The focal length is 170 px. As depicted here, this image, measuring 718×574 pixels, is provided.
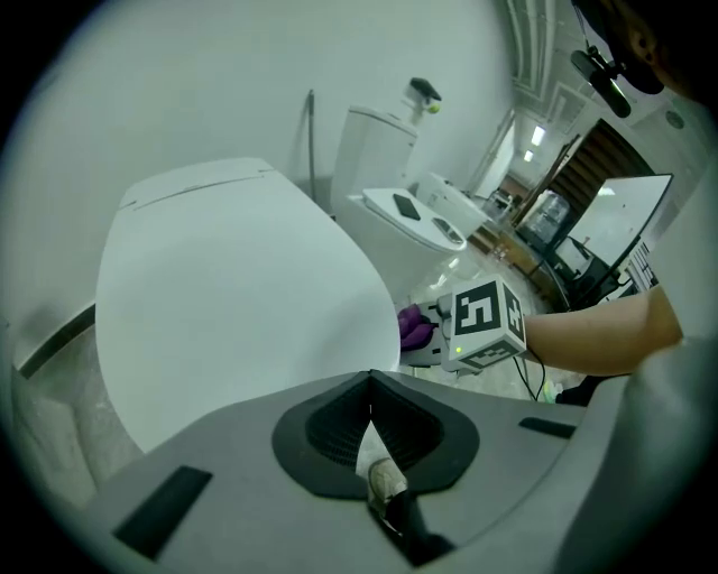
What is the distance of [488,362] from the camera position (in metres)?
0.146

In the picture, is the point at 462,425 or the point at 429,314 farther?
the point at 429,314

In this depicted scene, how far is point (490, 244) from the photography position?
1844 mm

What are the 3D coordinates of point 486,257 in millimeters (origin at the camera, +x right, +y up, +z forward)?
(1513, 372, 1804)

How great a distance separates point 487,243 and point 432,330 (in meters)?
2.266

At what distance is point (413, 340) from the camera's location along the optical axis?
0.220 meters

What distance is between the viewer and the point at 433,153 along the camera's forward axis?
1.308m

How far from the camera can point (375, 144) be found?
0.514 m

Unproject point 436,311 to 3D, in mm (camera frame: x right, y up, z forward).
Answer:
(102, -33, 222)

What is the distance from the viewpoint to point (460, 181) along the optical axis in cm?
223.0

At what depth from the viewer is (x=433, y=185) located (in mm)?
1247

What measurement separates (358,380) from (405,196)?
2.601 feet

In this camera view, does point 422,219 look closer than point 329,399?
No

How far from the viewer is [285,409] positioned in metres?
0.060

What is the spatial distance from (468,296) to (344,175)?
0.651m

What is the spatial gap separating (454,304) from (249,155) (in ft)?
2.848

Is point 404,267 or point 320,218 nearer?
point 320,218

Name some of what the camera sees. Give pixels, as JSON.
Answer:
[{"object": "lid", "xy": [226, 304]}]
